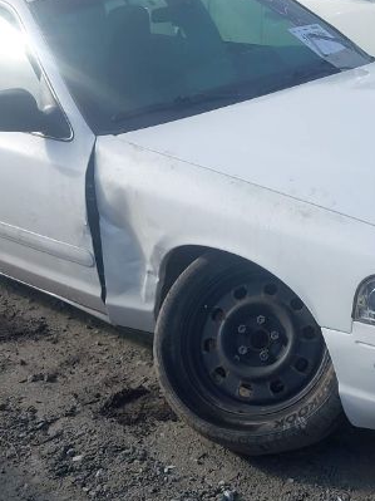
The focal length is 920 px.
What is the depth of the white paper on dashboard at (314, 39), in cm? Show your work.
Opposite edges: (290, 28), (346, 50)
True size ≈ 28.9 cm
Apparent size = √((346 − 290)² + (50 − 28)²) = 60 px
Distance = focal length × true size / apparent size = 920 × 28.9 / 60 = 443.1 cm
